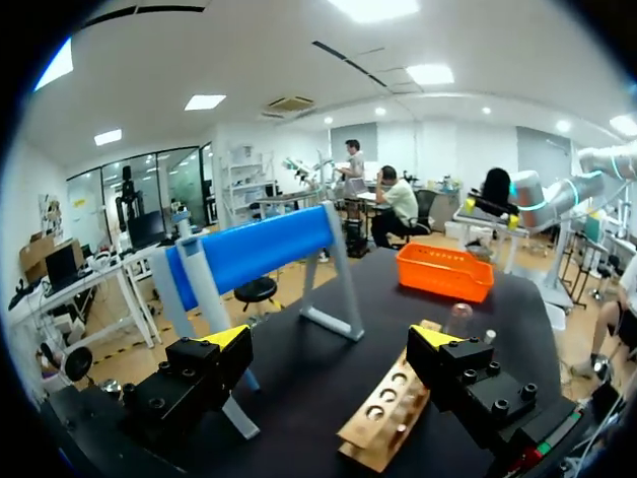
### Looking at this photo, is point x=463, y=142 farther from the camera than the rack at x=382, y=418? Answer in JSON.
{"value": true}

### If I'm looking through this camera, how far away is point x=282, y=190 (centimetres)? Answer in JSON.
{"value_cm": 542.1}

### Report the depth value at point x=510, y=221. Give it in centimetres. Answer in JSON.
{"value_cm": 28.4}

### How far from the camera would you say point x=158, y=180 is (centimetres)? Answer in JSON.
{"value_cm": 412.4}

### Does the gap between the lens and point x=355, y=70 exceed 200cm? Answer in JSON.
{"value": true}

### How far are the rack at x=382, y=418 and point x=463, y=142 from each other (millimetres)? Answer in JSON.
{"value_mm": 5514}

